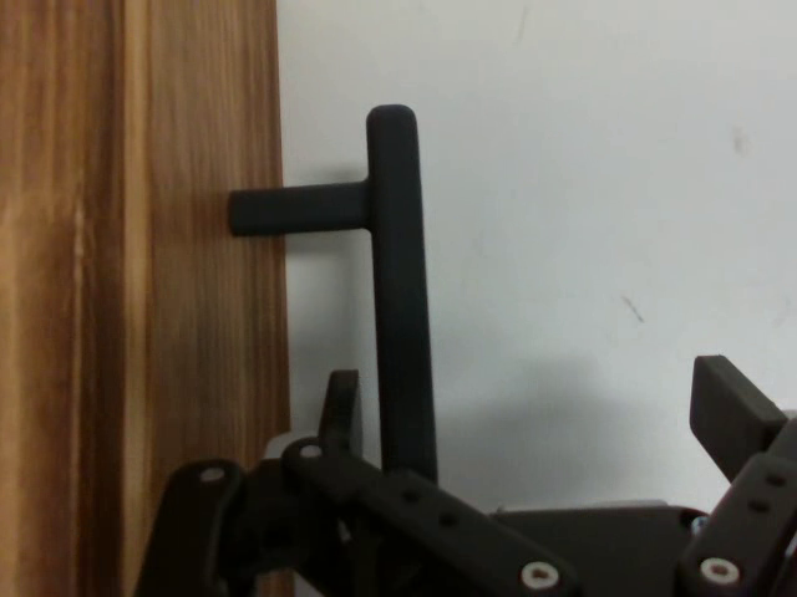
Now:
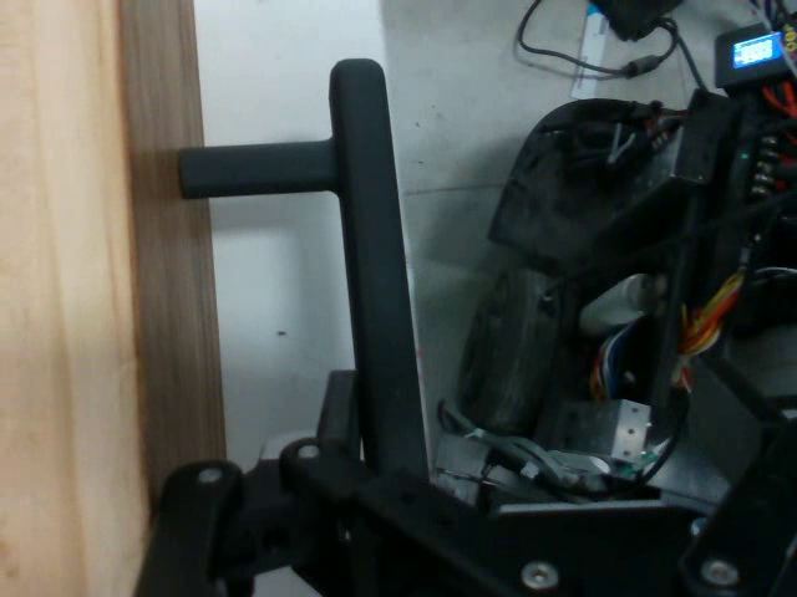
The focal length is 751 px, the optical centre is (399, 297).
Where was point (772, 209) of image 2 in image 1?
out of view
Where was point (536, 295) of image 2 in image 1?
out of view
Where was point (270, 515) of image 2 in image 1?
moved
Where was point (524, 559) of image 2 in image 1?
on the gripper
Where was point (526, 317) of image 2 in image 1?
out of view
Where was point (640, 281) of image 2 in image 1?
out of view
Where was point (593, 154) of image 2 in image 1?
out of view
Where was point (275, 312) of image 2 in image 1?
out of view
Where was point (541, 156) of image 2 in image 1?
out of view
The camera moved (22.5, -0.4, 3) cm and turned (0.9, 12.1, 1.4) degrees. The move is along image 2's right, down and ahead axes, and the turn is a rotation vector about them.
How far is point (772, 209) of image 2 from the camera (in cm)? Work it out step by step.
In image 1: out of view, so can't triangulate
Depth by eye ~ 55.1 cm
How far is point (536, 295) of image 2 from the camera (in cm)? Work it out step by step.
In image 1: out of view, so can't triangulate
Depth by eye ~ 68.0 cm
